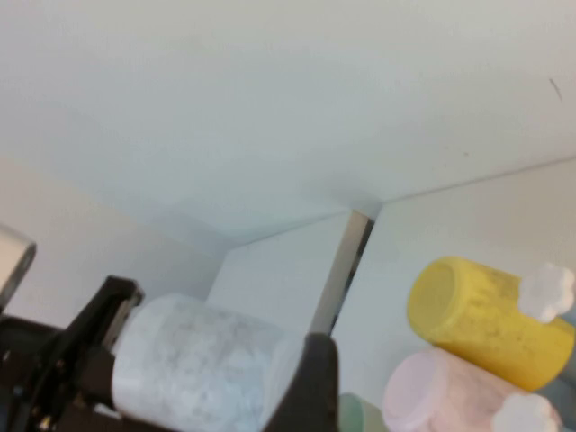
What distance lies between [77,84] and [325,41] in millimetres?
487

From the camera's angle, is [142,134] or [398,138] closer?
[398,138]

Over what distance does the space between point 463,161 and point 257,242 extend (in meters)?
0.720

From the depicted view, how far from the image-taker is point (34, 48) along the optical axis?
30.66 inches

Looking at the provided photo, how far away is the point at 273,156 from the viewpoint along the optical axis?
79.9 cm

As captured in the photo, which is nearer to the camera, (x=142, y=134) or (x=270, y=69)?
(x=270, y=69)

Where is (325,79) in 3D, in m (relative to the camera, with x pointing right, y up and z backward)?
(0.044, 0.157, -0.564)

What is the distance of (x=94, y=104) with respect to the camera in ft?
2.917

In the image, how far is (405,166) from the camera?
2.212 feet

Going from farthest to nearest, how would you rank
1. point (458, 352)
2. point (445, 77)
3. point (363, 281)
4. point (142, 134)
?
point (142, 134), point (363, 281), point (445, 77), point (458, 352)

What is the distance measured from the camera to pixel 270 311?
1000mm

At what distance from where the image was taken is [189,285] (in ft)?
5.348

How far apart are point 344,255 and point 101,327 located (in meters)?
0.591

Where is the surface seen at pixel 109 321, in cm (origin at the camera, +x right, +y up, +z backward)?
(-10.4, -5.5, -32.4)

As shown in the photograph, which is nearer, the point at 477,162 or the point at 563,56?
the point at 563,56

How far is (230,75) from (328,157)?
0.583 ft

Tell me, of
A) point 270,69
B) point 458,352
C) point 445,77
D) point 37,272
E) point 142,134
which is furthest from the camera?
point 37,272

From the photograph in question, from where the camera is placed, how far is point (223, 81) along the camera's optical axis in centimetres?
65.4

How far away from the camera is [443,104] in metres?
0.527

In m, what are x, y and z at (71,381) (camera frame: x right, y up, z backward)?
(-0.115, -0.082, -0.296)

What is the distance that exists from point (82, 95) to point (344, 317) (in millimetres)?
541

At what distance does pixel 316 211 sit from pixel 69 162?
0.643m

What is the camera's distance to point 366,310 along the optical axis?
2.337 feet
